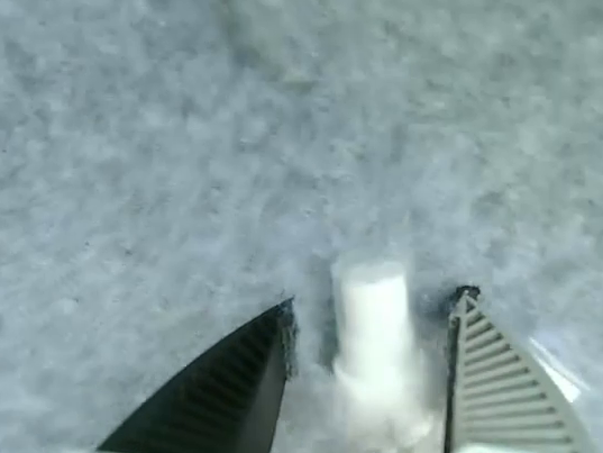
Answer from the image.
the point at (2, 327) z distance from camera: 12.9 cm.
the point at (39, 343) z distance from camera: 12.9 cm.
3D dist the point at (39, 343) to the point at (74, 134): 5.5 cm.
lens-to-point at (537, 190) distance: 11.0 cm.
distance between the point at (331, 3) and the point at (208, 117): 3.4 cm.
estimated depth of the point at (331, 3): 10.3 cm.
